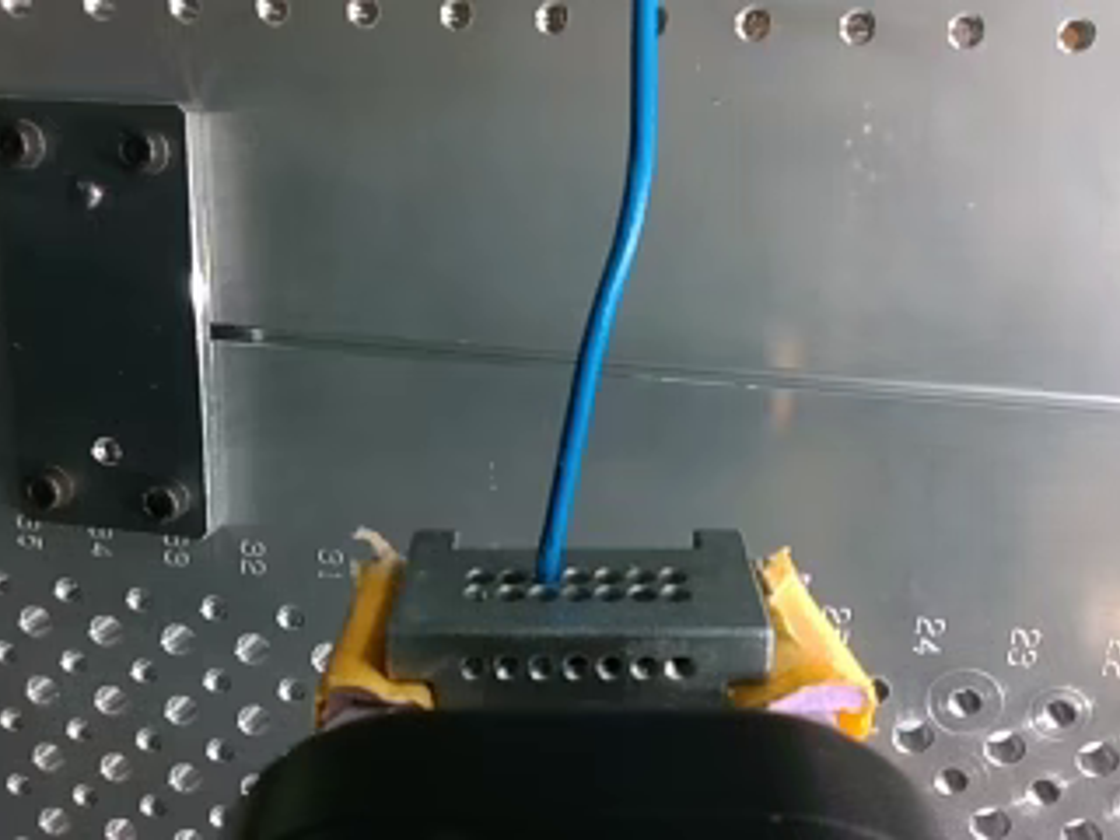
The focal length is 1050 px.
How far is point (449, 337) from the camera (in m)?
0.235
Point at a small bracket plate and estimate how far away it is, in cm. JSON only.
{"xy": [92, 197], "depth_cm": 23.6}
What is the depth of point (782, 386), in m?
0.225
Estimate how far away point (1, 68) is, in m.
0.236
